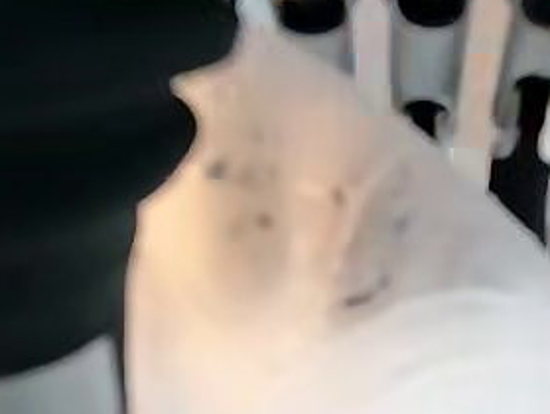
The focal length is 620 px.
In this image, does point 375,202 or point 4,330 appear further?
point 375,202

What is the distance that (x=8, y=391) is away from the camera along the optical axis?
2.47 inches

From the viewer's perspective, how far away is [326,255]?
9.6cm

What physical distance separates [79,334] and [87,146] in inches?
0.77

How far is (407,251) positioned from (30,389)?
5.8 centimetres

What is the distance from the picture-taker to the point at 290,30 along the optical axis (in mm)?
135

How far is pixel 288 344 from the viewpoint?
93mm

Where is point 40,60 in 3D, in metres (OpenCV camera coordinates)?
(-0.017, -0.010, 0.050)

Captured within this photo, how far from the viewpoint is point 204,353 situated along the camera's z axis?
9.3cm

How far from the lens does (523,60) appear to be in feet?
0.43

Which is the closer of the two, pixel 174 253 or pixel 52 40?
pixel 52 40

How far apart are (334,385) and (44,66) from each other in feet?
0.20

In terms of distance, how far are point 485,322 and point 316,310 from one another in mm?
26

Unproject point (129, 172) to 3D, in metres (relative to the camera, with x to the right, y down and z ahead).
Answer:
(-0.013, -0.003, 0.058)

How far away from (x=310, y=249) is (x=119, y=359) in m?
0.04

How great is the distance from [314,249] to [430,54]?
0.06m

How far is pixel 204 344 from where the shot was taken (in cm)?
9.4

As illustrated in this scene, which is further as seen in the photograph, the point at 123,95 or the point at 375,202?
the point at 375,202

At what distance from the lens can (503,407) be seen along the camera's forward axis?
8.3 centimetres

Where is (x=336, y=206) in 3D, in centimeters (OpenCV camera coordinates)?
(1.0, 0.0, 9.9)

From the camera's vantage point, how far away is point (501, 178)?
139 millimetres
